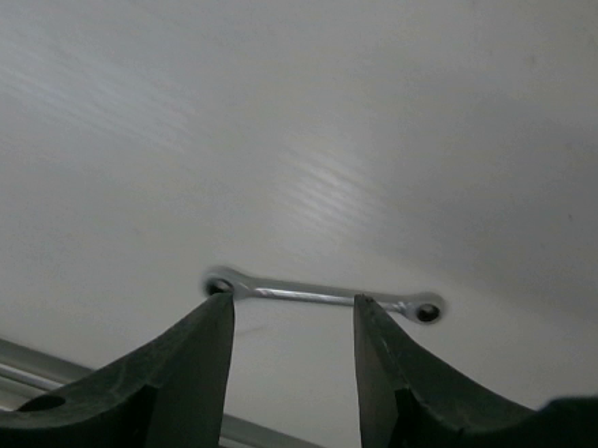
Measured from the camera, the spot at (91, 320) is 0.331 m away.
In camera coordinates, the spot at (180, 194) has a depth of 0.279 m.
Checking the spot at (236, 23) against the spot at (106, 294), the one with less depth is the spot at (236, 23).
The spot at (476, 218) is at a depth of 0.270 m.
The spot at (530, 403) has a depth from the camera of 0.335 m.
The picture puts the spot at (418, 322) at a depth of 0.304 m.
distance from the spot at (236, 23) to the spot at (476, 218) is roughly 0.149 m
